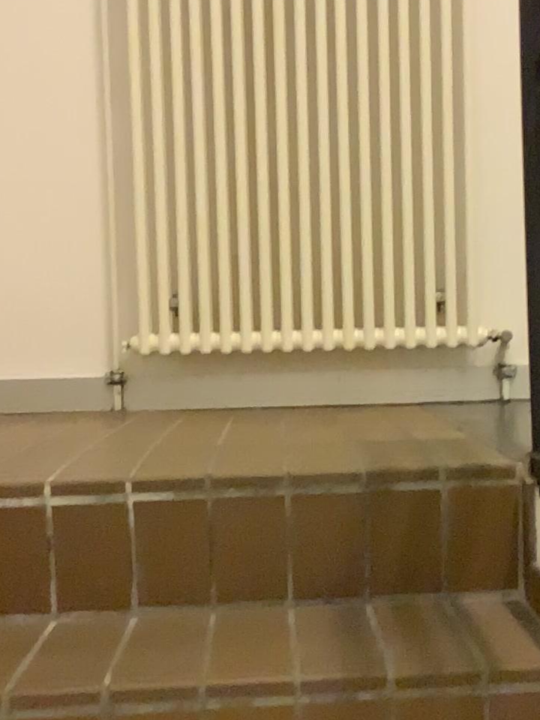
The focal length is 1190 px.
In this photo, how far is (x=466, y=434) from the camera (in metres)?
1.94

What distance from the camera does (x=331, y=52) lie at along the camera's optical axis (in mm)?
2656

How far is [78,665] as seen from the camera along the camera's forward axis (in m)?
1.38

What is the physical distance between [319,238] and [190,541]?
123cm

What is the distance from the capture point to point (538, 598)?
5.04ft

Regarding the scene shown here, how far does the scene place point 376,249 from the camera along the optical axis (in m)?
2.71

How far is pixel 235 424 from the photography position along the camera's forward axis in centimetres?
204

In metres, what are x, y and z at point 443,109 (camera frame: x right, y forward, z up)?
(0.39, 2.66, 0.57)

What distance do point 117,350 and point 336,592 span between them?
4.34ft

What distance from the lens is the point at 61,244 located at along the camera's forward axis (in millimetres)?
2813

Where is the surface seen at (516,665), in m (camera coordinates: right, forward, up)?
(0.28, 1.35, -0.35)

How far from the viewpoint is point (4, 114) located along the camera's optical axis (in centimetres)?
282

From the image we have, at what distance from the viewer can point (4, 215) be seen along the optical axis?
9.27 feet

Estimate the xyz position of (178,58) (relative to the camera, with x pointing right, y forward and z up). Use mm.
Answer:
(-202, 2698, 676)
